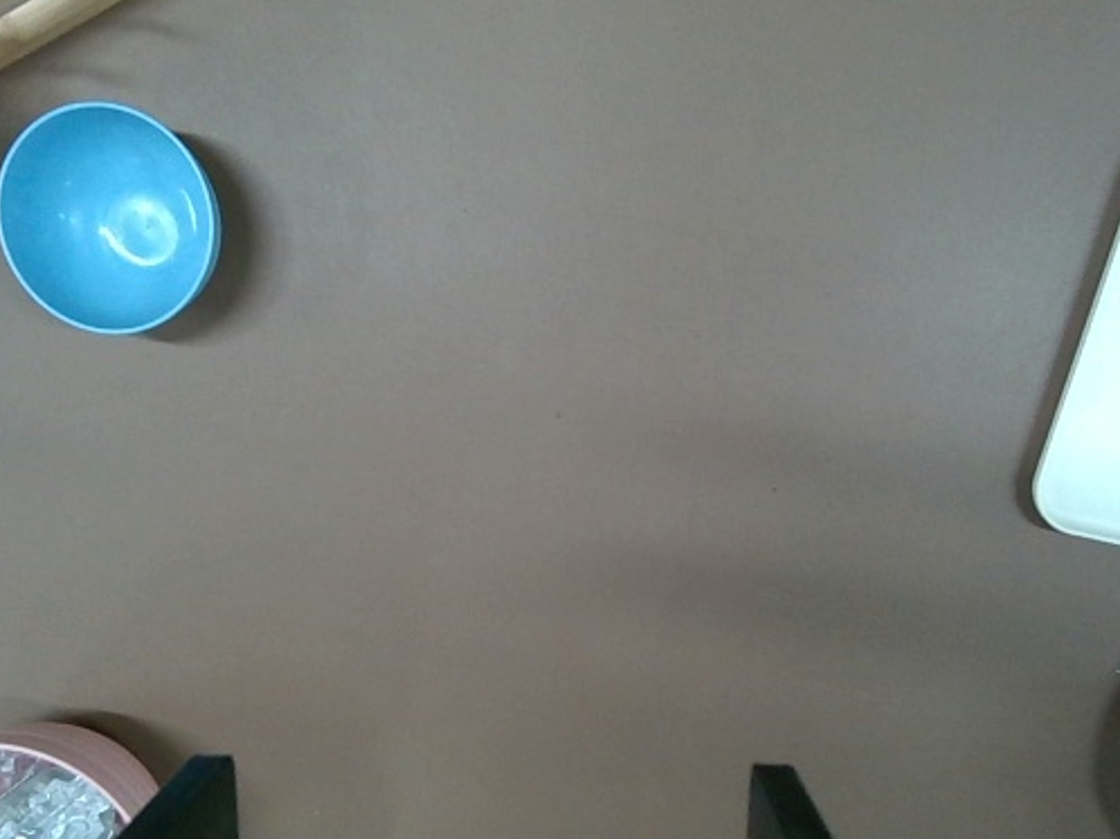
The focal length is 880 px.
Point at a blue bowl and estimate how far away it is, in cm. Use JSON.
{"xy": [106, 219], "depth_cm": 55.8}
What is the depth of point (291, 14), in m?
0.547
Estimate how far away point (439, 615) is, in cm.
62.1
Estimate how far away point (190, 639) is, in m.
0.630
